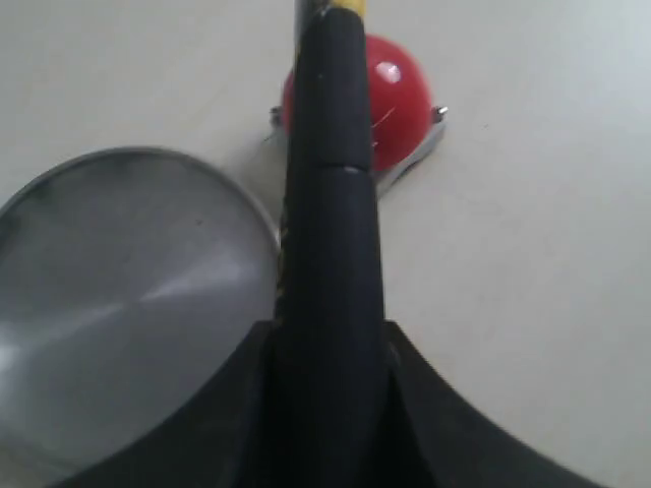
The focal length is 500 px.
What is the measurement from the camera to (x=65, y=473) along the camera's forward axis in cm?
27.7

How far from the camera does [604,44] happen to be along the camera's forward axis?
1.164ft

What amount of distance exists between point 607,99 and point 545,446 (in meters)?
0.226

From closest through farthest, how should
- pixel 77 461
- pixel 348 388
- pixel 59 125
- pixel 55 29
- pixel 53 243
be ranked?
pixel 348 388
pixel 77 461
pixel 53 243
pixel 59 125
pixel 55 29

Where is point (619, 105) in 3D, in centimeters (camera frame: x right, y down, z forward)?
(19.7, -7.8, 33.7)

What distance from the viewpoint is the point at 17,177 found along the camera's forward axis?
1.139ft

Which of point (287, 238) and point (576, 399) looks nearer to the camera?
point (287, 238)

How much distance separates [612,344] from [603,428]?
46mm

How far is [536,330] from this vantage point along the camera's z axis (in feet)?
0.954

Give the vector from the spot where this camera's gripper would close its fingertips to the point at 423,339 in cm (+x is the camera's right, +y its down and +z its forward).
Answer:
(5.7, 3.7, 17.4)

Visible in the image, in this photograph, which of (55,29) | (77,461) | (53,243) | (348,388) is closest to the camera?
(348,388)

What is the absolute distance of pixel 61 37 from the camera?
386mm

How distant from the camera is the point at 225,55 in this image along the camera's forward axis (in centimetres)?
37.2

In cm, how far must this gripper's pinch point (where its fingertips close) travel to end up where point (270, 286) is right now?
18.8

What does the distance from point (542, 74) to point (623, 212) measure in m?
0.109

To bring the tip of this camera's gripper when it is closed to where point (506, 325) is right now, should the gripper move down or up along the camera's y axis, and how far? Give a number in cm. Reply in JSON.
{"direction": "down", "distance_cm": 2.9}

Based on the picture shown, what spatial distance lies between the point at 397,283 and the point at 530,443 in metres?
0.111

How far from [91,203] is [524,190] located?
0.915 feet

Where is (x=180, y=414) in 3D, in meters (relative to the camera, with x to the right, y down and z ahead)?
(-0.022, 0.029, 0.076)

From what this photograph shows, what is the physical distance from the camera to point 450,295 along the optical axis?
0.987 feet

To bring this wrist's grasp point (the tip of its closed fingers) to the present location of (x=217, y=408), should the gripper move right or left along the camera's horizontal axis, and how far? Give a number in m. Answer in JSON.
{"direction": "left", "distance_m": 0.018}

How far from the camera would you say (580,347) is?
287mm

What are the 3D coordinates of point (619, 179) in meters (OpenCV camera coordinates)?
(0.187, -0.027, 0.319)

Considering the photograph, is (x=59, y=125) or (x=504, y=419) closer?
(x=504, y=419)

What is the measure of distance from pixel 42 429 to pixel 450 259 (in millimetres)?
254

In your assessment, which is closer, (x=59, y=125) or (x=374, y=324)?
(x=374, y=324)

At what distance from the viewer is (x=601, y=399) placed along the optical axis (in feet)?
0.908
